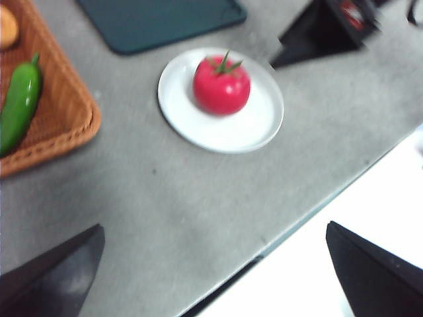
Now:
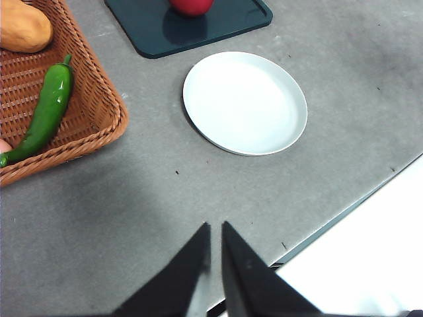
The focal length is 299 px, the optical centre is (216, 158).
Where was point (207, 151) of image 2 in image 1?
[185, 149]
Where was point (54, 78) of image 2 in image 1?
[21, 78]
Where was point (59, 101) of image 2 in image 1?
[27, 101]
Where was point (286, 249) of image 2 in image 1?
[265, 243]
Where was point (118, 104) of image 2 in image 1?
[90, 104]
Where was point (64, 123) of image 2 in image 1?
[34, 124]
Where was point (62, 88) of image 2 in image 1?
[30, 87]
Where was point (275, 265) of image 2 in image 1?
[255, 258]
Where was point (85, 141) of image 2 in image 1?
[56, 142]
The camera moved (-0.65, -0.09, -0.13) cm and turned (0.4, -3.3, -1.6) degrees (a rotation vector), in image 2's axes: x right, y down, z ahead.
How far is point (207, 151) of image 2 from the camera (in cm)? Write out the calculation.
In image 1: (185, 149)
Lens distortion: small
Corrected for the turn = (185, 149) rotated by (-0.4, 3.3, 1.6) degrees = (203, 151)
Disparity in x = 203 - 207 = -4 px, too small to triangulate
Depth ≈ 40.2 cm
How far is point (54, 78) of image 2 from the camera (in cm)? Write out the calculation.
In image 1: (21, 78)
Lens distortion: small
Corrected for the turn = (21, 78) rotated by (-0.4, 3.3, 1.6) degrees = (47, 78)
Disparity in x = 47 - 54 = -7 px, too small to triangulate
Depth ≈ 36.0 cm
